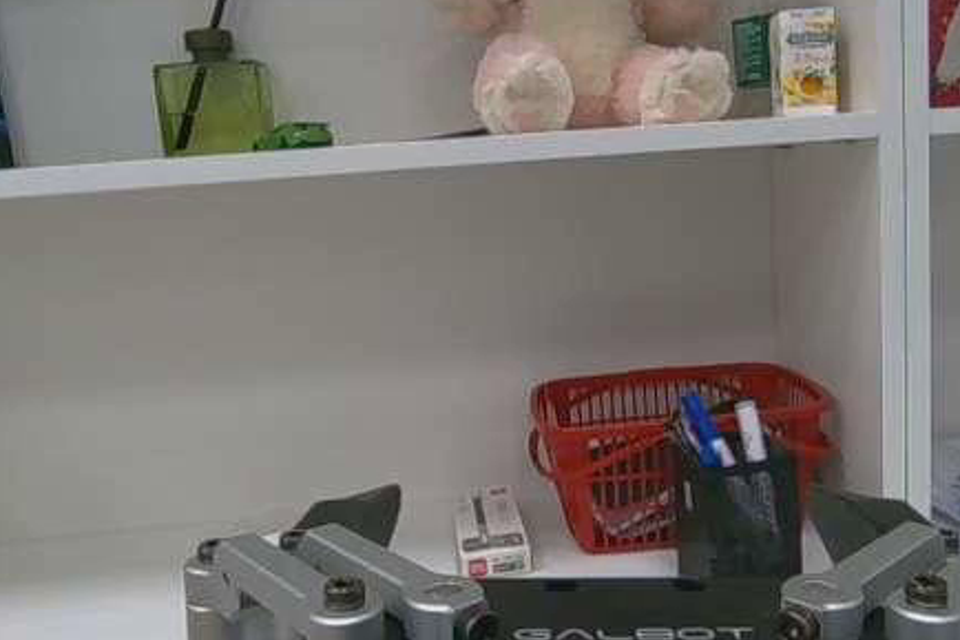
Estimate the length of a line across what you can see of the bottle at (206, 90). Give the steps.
Physical size: about 9.7 cm
Endpoints: (155, 95), (267, 86)
Size in the image = sqrt((267 - 155)^2 + (95 - 86)^2) = 112 px
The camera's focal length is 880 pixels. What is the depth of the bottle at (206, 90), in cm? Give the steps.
Distance from the camera = focal length * physical size / size in the image = 880 * 9.7 / 112 = 76.2 cm
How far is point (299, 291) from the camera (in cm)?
83.1
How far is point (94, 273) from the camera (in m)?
0.812
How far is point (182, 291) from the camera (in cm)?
82.1
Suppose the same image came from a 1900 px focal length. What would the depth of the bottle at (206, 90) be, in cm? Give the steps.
Distance from the camera = focal length * physical size / size in the image = 1900 * 9.7 / 112 = 164.6 cm
